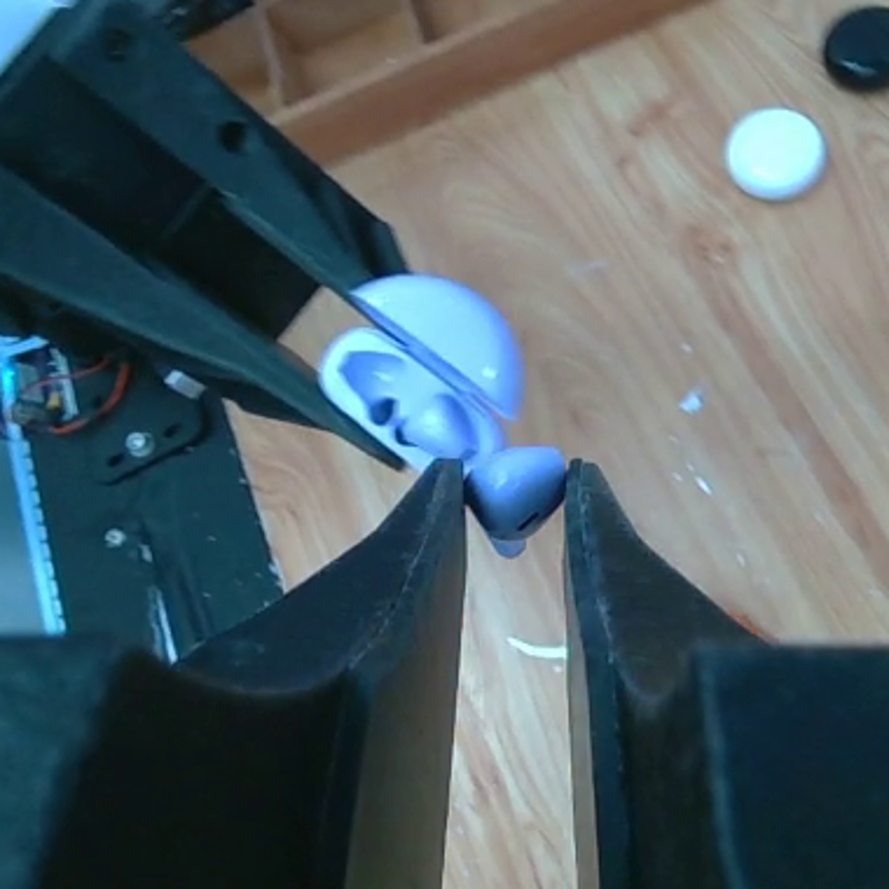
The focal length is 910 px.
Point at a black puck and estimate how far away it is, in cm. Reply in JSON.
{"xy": [873, 43], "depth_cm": 47.3}
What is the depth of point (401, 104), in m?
0.52
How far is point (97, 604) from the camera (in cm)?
47.2
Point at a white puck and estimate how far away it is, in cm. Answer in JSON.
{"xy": [775, 148], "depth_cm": 46.3}
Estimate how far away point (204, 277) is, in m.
0.26
